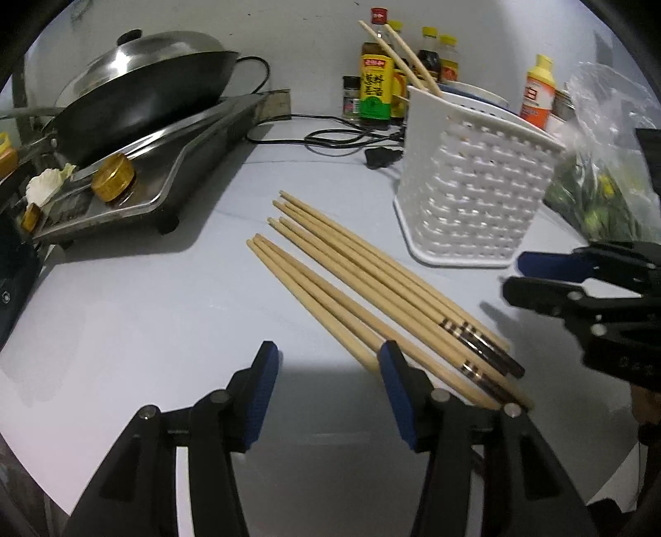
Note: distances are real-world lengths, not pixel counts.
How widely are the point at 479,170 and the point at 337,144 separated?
26.9 centimetres

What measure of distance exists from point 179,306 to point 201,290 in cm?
2.1

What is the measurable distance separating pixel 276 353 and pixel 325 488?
71 mm

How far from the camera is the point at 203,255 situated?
0.632 ft

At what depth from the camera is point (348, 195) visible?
0.808ft

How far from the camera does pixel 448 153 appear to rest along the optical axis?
11.6 centimetres

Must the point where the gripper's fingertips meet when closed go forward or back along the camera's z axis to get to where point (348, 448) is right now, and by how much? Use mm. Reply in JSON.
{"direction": "back", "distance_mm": 28}

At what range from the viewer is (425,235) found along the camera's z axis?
0.165 meters

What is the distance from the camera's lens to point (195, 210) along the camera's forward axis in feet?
0.788

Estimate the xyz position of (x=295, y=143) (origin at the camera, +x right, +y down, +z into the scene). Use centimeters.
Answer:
(-5.1, -22.0, 35.9)

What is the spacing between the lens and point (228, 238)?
0.674ft

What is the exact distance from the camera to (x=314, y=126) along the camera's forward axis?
1.445 feet

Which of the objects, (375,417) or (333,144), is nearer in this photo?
(375,417)

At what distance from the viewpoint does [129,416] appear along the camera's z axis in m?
0.103

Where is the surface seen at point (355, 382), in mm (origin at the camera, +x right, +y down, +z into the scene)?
(15, 53, 125)

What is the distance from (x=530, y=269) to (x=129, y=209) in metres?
0.291

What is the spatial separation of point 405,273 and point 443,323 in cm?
4.5

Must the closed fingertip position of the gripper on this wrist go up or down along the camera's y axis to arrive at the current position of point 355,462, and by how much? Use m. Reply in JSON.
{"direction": "down", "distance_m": 0.050}

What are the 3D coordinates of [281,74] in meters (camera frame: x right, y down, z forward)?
(-0.102, -0.461, 0.415)

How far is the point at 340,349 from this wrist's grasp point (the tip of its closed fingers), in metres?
0.011

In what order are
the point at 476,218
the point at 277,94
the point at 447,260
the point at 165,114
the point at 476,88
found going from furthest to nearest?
1. the point at 277,94
2. the point at 476,88
3. the point at 165,114
4. the point at 447,260
5. the point at 476,218

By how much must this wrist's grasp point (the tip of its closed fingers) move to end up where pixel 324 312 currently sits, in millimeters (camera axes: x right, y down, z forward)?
(-2, -17, 21)

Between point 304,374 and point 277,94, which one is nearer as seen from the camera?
point 304,374

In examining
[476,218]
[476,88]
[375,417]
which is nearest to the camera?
[375,417]

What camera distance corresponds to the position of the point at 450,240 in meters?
0.159

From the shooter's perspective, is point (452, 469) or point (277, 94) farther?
point (277, 94)

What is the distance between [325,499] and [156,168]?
0.800 feet
